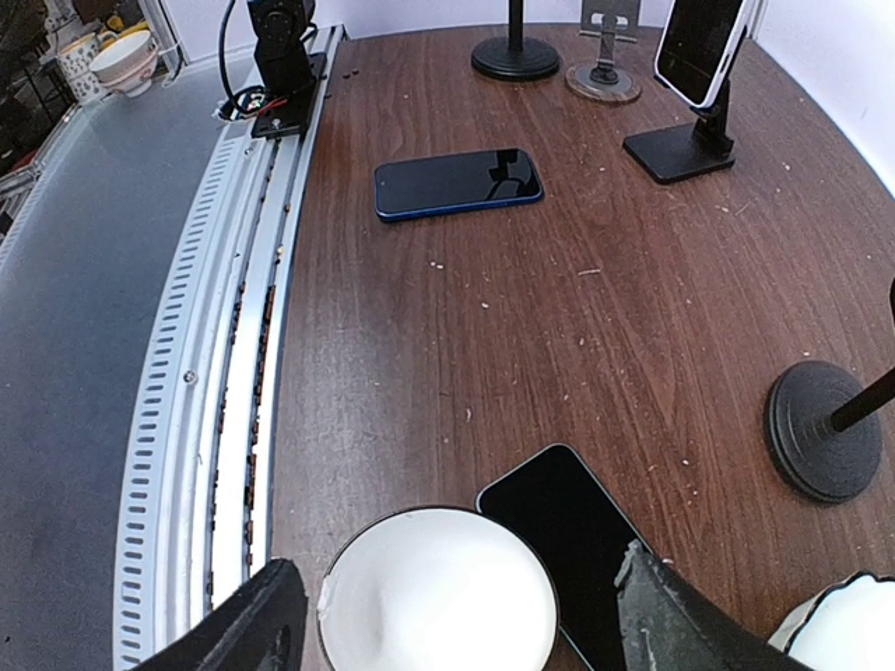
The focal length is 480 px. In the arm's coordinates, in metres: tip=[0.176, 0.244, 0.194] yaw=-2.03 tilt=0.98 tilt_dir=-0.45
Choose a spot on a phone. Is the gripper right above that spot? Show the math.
Phone: pixel (457, 182)
Where the gripper would land: (468, 594)
Error right in the image ≈ -0.003 m
Error up in the image ≈ 0.332 m
Image right, in the arm's axes = (cos(yaw), sin(yaw)) = (cos(-2.03), sin(-2.03)) = (-0.443, -0.896)
Image up, in the arm's axes = (-sin(yaw), cos(yaw)) = (0.896, -0.443)
Move = error right × image right + error up × image up = -0.003 × (-0.443, -0.896) + 0.332 × (0.896, -0.443) = (0.299, -0.144) m
Target = tip + move = (0.176, 0.244) + (0.299, -0.144) = (0.475, 0.100) m
Distance to move = √(0.299² + (-0.144)²) = 0.332 m
Lined up (within 0.02 m)? 0.332 ≥ 0.02, so no
